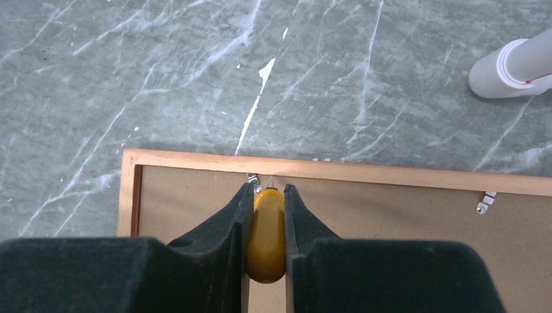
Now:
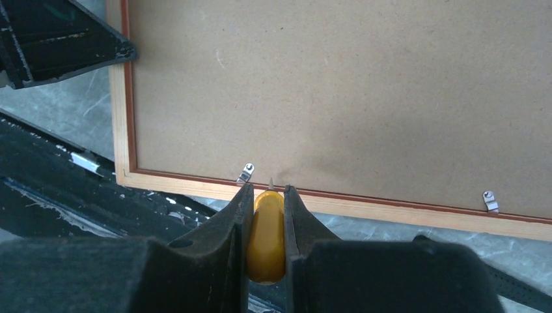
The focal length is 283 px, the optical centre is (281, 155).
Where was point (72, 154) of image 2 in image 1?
out of view
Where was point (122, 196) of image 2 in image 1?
out of view
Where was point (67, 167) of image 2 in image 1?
out of view
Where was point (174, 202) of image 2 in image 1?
out of view
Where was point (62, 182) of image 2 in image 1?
out of view
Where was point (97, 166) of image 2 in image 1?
out of view
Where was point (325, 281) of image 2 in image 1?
on the gripper
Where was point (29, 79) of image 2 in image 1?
moved
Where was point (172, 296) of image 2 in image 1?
on the gripper
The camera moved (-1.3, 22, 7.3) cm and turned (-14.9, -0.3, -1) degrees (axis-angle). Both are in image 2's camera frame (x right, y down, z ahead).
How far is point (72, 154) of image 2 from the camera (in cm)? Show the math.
Same point in image 1: out of view, so can't triangulate
Depth ≈ 27.3 cm
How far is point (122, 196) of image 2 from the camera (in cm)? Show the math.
Same point in image 1: out of view, so can't triangulate
Depth ≈ 27.6 cm
